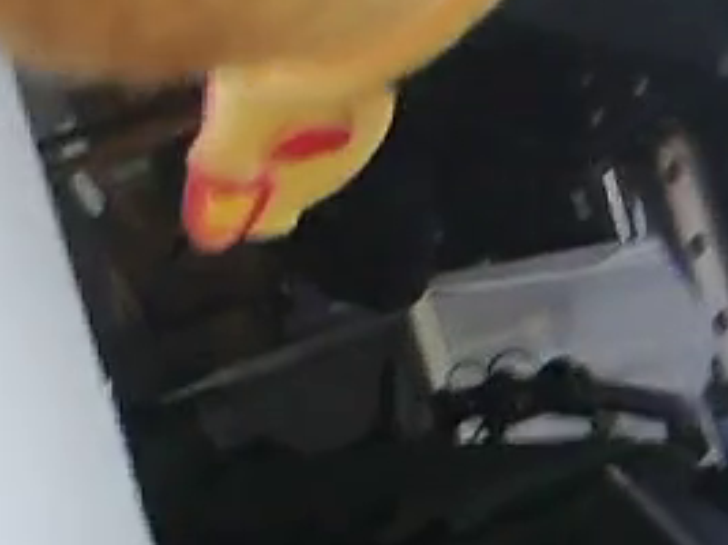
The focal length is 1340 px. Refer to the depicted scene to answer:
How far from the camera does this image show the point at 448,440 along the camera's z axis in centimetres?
170.0

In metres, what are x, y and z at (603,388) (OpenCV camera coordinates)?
(0.354, 0.172, 2.046)

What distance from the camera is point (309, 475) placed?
1.742 metres

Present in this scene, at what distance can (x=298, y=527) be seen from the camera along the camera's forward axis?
1680 mm

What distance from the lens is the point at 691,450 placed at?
5.583 feet

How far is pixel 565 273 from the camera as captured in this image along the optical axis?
3.212 m

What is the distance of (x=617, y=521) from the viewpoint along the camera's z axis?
0.113 meters

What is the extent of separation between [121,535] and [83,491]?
47 millimetres

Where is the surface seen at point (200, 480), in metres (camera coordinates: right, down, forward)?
(-0.226, 0.289, 1.842)

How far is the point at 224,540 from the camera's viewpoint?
5.664 ft

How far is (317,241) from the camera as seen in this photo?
242.0cm

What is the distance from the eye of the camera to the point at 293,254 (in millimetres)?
2502

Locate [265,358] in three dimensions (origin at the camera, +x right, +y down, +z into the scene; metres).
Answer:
(-0.217, 0.190, 2.954)
